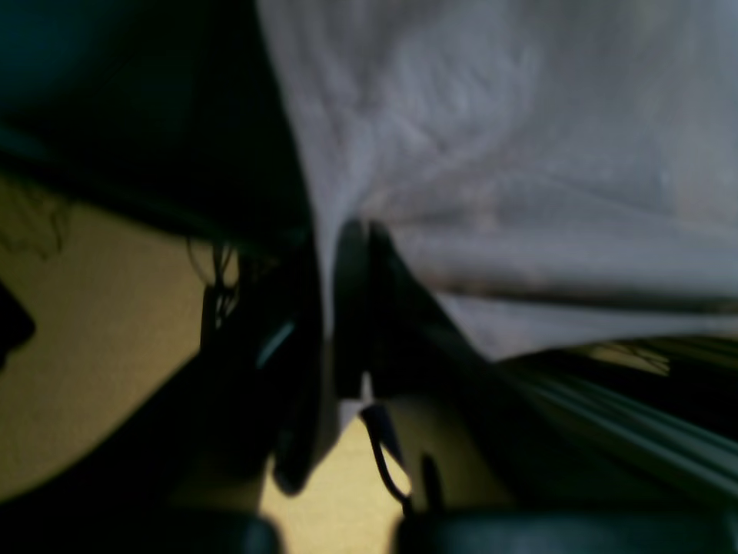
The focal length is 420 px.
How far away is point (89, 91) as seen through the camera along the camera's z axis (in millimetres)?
118

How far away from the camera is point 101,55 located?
117 millimetres

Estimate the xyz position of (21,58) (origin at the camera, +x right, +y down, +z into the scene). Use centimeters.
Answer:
(-9.6, -6.0, 10.9)

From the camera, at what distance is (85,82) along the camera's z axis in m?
0.12

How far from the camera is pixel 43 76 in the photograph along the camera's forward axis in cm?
11.2

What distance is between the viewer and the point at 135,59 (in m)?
0.12

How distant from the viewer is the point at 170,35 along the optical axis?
125 millimetres

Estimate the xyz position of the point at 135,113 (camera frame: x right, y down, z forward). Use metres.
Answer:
(-0.072, -0.051, 0.126)

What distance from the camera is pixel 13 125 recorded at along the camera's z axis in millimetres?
112

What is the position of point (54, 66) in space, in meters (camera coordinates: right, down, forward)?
(-0.089, -0.059, 0.113)

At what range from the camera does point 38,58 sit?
11.0 centimetres

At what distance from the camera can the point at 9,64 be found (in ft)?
0.35
